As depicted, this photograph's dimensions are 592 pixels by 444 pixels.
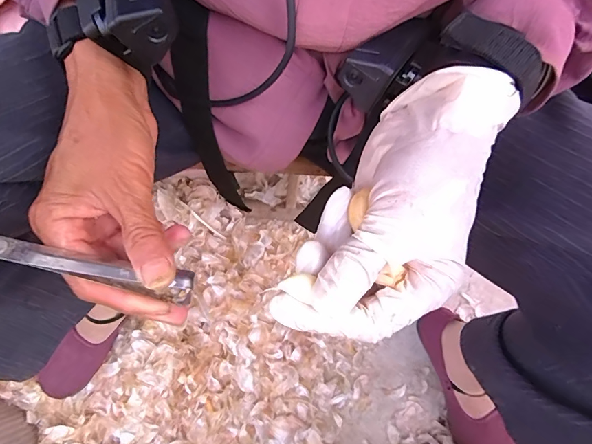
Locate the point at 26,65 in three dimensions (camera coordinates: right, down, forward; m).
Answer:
(-0.173, -0.100, 0.235)

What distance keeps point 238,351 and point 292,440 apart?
0.16m

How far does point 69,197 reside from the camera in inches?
7.72

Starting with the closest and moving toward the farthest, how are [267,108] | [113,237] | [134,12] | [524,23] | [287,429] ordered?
[134,12]
[524,23]
[113,237]
[267,108]
[287,429]

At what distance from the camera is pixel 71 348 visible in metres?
0.51

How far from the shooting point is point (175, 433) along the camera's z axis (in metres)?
0.54

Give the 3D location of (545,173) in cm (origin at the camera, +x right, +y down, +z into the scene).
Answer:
(15.9, -3.1, 26.4)

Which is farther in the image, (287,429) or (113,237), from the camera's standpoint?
(287,429)

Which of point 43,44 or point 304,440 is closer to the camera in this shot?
point 43,44

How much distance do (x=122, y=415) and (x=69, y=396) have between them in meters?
0.08

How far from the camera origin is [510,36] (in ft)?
0.67

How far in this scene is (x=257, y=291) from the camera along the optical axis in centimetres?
60.0

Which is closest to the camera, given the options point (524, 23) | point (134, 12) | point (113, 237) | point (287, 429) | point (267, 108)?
point (134, 12)

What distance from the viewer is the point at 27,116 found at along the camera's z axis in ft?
0.74

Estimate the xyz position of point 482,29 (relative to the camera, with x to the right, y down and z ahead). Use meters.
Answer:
(0.093, -0.097, 0.204)

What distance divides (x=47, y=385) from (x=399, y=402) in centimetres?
51.9

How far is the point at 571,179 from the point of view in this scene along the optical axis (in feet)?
0.83

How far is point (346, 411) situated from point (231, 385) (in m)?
0.18

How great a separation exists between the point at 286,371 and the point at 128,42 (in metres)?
0.51

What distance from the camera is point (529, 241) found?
0.26 meters

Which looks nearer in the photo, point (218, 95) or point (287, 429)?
point (218, 95)

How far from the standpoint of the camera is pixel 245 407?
567 millimetres

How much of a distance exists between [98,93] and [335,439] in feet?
1.90
